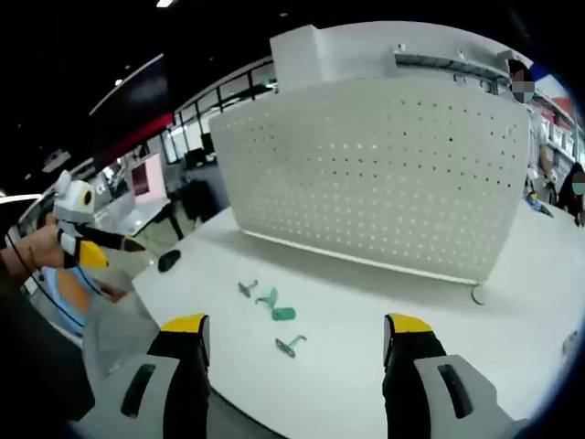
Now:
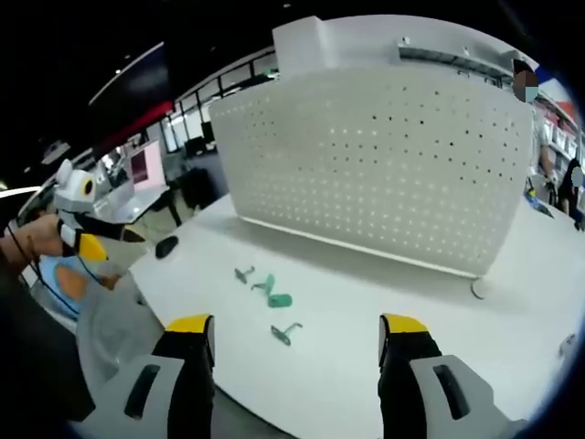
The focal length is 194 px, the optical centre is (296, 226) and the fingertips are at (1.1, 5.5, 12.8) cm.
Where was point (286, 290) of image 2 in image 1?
[289, 303]
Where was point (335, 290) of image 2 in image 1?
[337, 302]
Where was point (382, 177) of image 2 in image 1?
[382, 191]
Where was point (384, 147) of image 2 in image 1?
[383, 161]
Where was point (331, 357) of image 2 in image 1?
[335, 368]
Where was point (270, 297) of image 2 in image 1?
[273, 311]
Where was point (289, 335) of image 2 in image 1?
[293, 348]
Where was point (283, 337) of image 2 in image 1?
[288, 349]
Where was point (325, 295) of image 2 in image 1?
[328, 308]
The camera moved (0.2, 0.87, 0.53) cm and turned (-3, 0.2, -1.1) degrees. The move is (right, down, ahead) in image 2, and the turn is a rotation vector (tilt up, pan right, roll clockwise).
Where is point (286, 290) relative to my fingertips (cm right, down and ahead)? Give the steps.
Same point in image 1: (289, 303)
Lens distortion: small
Without the rotation = (289, 303) rotated by (3, -0.2, 1.1) degrees = (287, 291)
Parallax in x = 287 - 286 = 1 px, too small to triangulate
Estimated depth ≈ 36.0 cm
Right of the camera ≈ -1.9 cm
Down from the camera ≈ 12.3 cm
Offset = (right, down, depth) - fingertips = (-1.9, 12.3, 36.0) - (1.1, 5.5, 12.8) = (-3.0, 6.8, 23.2) cm
Between the fingers? no
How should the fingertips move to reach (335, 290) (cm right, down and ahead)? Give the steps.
Same point in image 1: (337, 302)
Lens distortion: small
Without the rotation = (337, 302) rotated by (3, -0.2, 1.1) degrees = (334, 291)
Parallax in x = 334 - 335 = -1 px, too small to triangulate
Estimated depth ≈ 34.4 cm
Right of the camera ≈ 7.2 cm
Down from the camera ≈ 11.9 cm
Offset = (right, down, depth) - fingertips = (7.2, 11.9, 34.4) - (1.1, 5.5, 12.8) = (6.1, 6.4, 21.6) cm
Between the fingers? no
